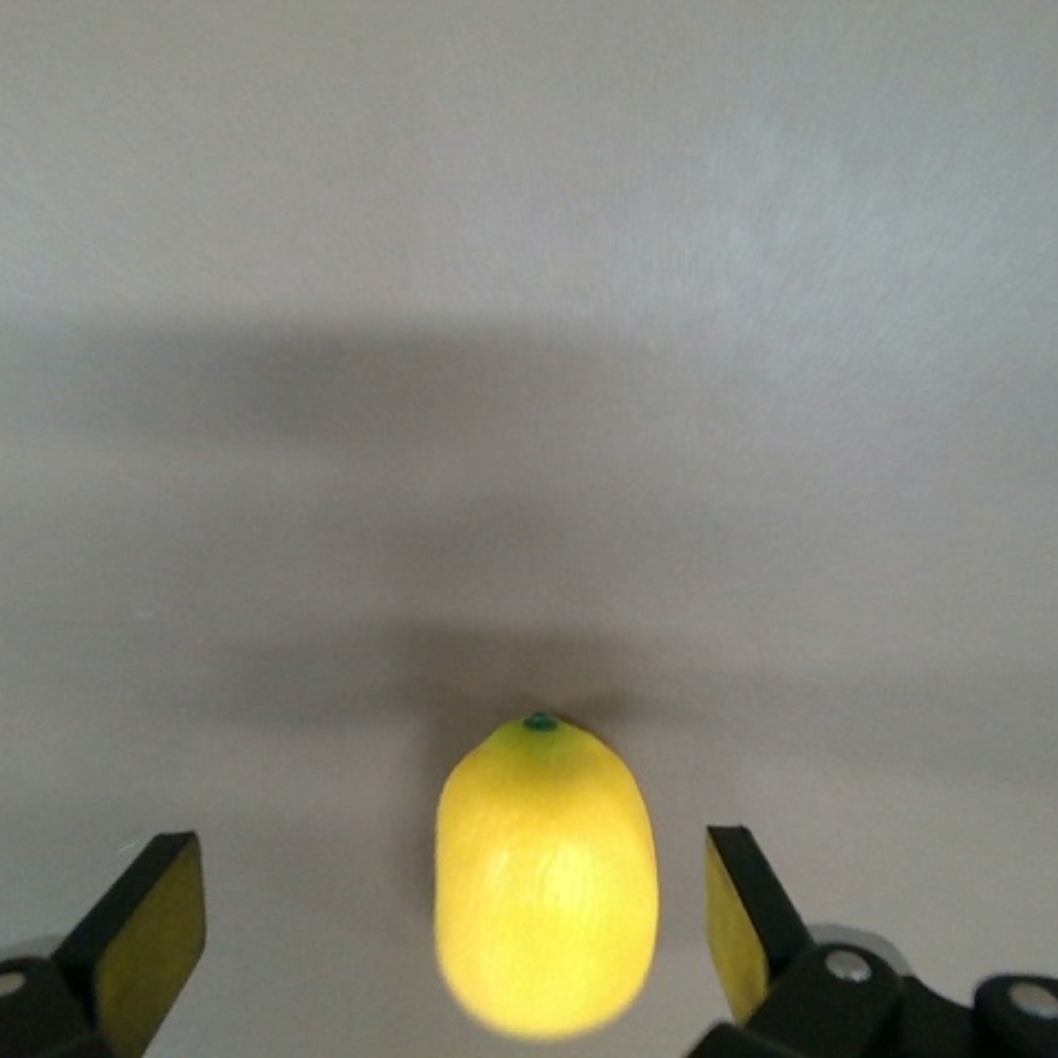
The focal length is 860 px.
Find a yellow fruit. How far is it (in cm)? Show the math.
Location: (545, 854)
Edges: (437, 877), (655, 877)
Span in the image = 655 - 437 = 218 px
Actual span ≈ 5.4 cm
Distance from the camera = focal length × actual span / span in the image = 860 × 5.4 / 218 = 21.3 cm
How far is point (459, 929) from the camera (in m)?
0.20
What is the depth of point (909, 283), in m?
0.21
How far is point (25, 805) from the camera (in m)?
0.27
